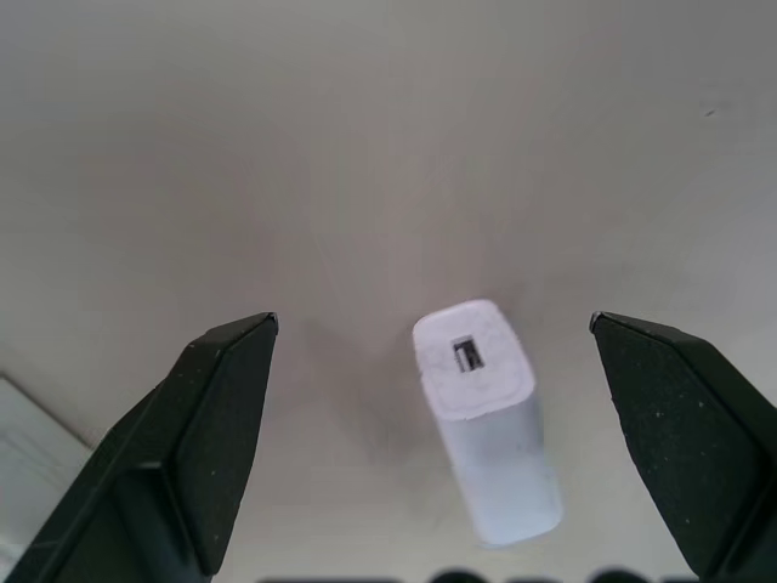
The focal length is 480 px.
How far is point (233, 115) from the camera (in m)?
0.09
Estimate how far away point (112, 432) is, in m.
0.06
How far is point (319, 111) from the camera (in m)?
0.09
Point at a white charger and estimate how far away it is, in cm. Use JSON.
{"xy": [480, 414], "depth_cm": 9.2}
